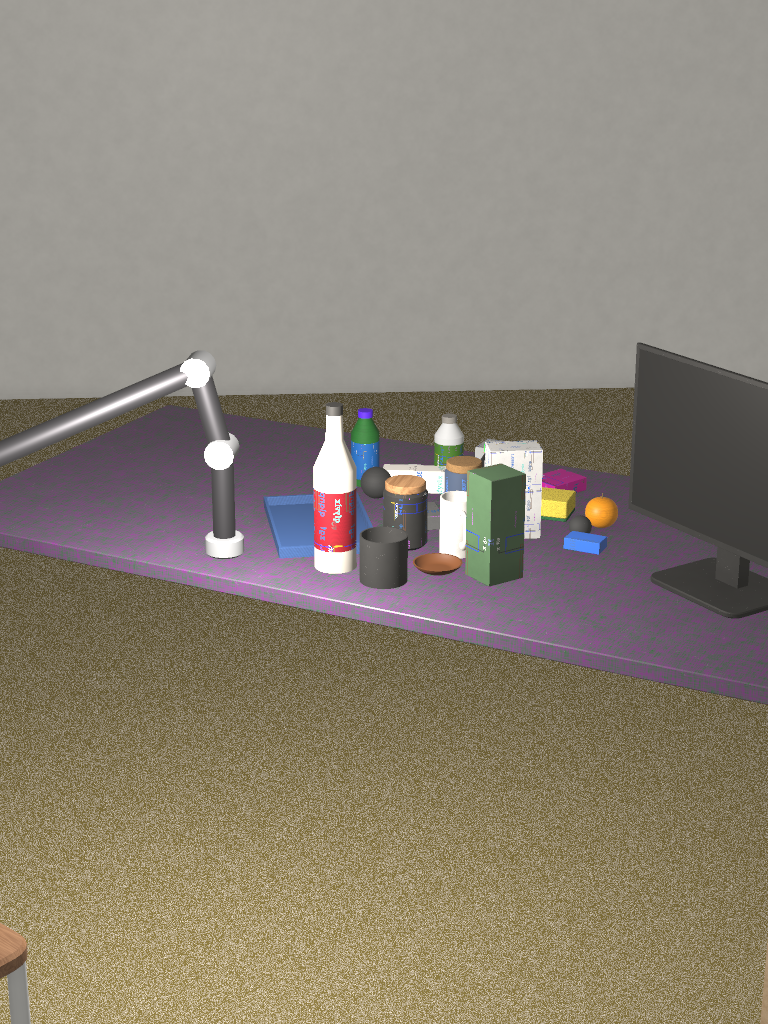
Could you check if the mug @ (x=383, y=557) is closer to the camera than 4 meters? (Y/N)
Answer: Y
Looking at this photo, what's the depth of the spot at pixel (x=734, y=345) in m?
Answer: Roughly 6.85 meters from the viewpoint.
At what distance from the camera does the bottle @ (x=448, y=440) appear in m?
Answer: The bottle @ (x=448, y=440) sits about 3.58 meters away.
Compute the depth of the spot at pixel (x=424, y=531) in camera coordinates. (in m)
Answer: It's 3.26 meters away.
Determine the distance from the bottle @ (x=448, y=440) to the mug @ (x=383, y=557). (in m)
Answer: Roughly 0.58 meters in a straight line.
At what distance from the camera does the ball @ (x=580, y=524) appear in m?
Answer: Maybe 3.29 meters.
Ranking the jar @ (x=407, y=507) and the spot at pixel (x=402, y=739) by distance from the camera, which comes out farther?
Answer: That would be the spot at pixel (x=402, y=739).
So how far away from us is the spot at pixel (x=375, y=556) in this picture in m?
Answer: 3.06 meters from the camera.
